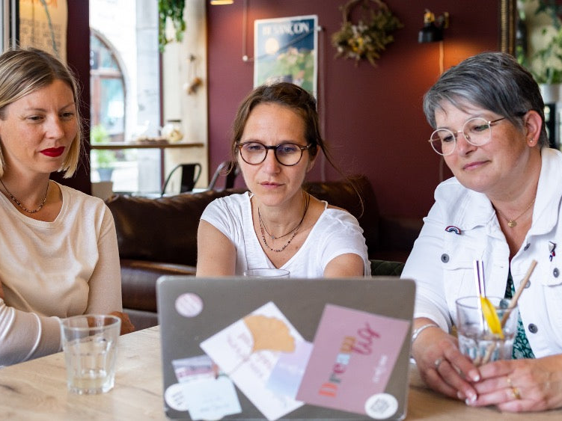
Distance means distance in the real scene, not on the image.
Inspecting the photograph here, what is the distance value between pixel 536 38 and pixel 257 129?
14.8 ft

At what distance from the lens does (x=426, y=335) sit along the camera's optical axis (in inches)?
54.6

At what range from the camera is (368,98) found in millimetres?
6328

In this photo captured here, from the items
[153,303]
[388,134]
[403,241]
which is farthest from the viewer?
[388,134]

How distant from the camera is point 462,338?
1221 millimetres

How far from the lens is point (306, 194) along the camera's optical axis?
1.97m

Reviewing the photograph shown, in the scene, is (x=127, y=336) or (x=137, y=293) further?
(x=137, y=293)

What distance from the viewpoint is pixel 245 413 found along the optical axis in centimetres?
105

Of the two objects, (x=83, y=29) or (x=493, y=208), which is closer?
(x=493, y=208)

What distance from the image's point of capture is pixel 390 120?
20.5ft

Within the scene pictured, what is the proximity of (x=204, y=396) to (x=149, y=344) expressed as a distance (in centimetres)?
52

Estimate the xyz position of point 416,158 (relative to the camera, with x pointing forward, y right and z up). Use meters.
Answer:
(6.17, 1.13, 0.43)

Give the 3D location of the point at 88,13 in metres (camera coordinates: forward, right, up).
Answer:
(4.02, -1.04, 1.06)

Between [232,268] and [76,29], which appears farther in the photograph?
[76,29]

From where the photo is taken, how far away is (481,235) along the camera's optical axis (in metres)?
1.67

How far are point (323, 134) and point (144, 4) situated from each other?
7.66 feet

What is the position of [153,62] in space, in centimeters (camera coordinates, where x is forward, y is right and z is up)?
(734, -126, 146)

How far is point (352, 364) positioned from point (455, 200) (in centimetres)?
86

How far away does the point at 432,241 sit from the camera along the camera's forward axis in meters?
1.73

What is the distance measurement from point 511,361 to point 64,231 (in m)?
1.23

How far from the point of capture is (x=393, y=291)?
39.0 inches

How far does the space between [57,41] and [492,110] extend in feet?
9.09

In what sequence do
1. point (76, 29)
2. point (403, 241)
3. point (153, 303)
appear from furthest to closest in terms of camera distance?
point (403, 241), point (76, 29), point (153, 303)
